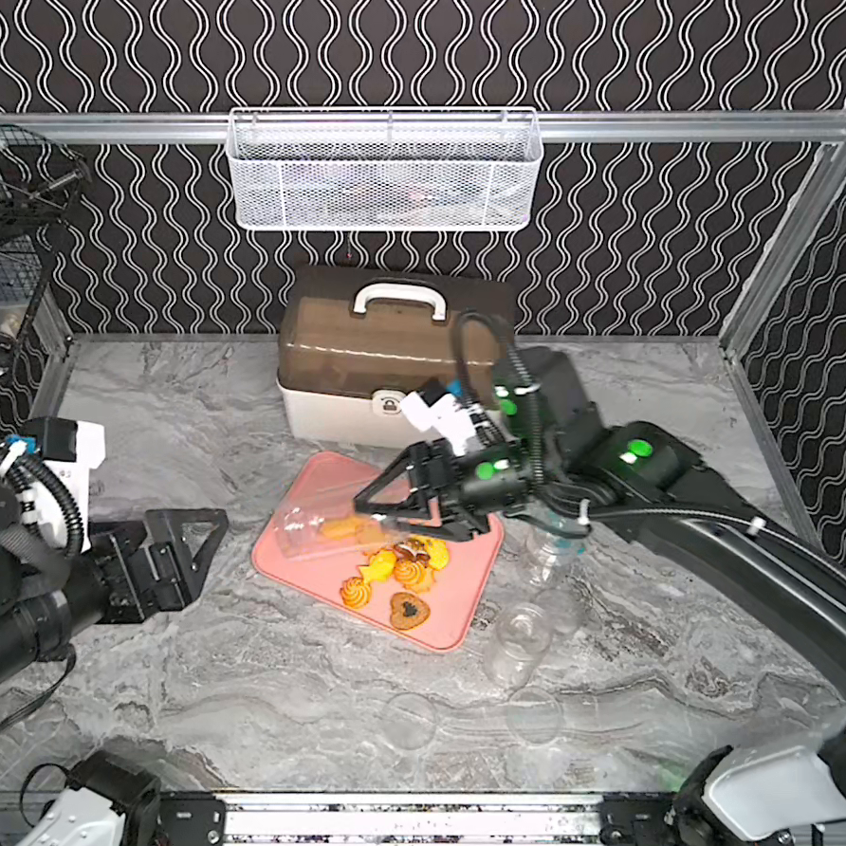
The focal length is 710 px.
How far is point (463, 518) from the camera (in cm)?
60.5
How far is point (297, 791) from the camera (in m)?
0.792
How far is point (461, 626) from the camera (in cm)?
90.0
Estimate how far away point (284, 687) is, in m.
0.862
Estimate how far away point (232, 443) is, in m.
1.095
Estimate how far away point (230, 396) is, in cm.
115.2
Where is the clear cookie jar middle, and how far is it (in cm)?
(522, 635), 89.8 cm
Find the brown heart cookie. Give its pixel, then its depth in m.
(405, 610), 0.909 m
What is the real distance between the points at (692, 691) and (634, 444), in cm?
49.2
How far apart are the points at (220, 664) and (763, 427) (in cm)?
93.8
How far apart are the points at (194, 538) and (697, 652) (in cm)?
67.6
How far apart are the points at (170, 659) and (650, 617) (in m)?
0.616
